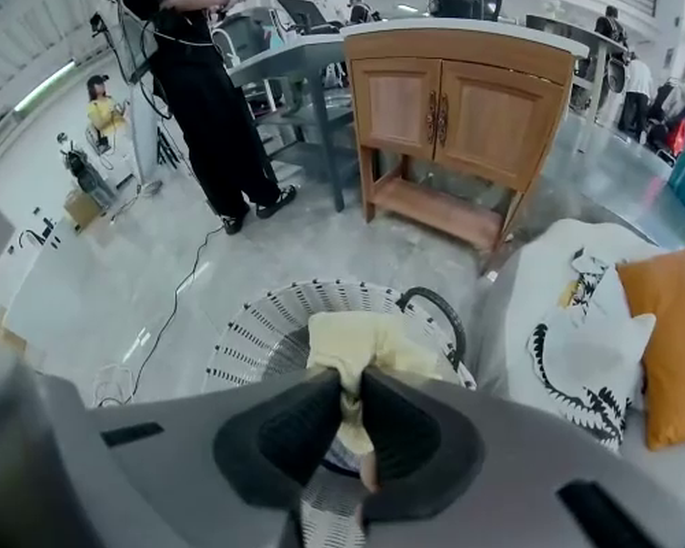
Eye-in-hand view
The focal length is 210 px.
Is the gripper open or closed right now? The gripper is closed, with its jaws pinching some pale yellow fabric.
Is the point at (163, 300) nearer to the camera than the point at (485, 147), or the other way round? the point at (485, 147)
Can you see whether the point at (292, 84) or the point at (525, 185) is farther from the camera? the point at (292, 84)
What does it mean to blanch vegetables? Boil briefly, then cool in ice water
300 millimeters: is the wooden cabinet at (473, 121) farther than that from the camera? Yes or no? yes
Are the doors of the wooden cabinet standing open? No, both of the cabinet's doors are shut.
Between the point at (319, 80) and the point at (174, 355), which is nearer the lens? the point at (319, 80)
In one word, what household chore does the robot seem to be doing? Laundry
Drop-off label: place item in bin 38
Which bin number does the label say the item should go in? The label says bin 38.
